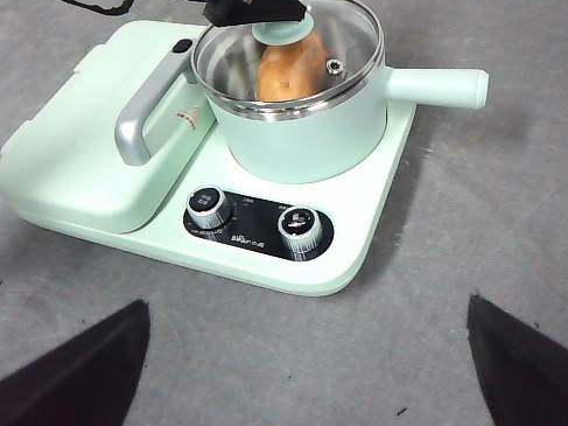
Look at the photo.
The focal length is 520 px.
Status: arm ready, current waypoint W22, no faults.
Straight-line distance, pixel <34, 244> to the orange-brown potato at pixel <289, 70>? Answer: roughly 32.2 cm
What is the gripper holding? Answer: Nothing
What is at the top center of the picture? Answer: A pot with a glass lid
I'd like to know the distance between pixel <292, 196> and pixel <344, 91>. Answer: roughly 10.4 cm
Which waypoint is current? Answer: The current waypoint is W22.
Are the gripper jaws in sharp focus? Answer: No, the dark jaws at the bottom edges are blurry.
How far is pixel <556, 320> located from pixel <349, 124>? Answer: roughly 21.8 cm
